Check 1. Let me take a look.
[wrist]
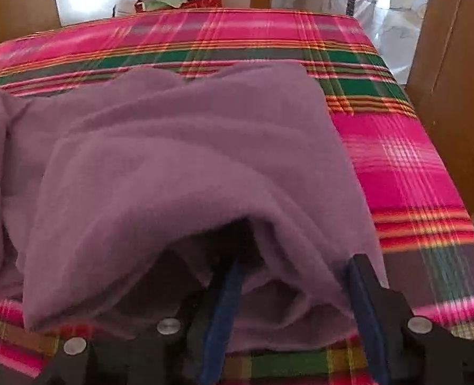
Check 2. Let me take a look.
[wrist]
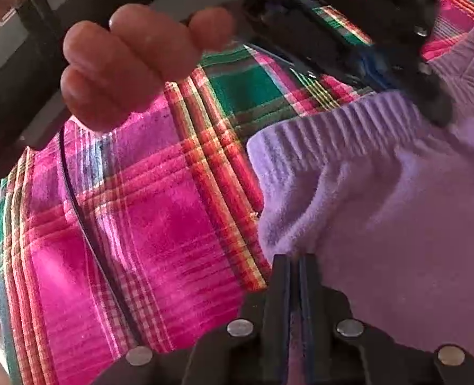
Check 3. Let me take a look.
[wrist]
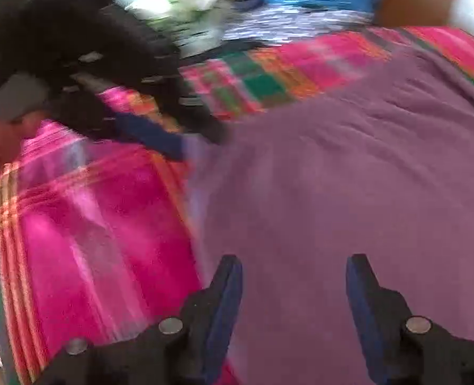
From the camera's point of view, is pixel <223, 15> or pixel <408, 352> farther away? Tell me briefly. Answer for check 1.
Pixel <223, 15>.
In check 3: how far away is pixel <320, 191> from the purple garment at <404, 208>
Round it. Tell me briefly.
About 6cm apart.
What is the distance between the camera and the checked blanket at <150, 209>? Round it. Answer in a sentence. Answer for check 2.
That's 17cm.
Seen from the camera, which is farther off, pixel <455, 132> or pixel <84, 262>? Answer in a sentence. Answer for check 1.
It's pixel <455, 132>.
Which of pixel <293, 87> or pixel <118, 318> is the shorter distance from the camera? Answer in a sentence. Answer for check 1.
That's pixel <118, 318>.
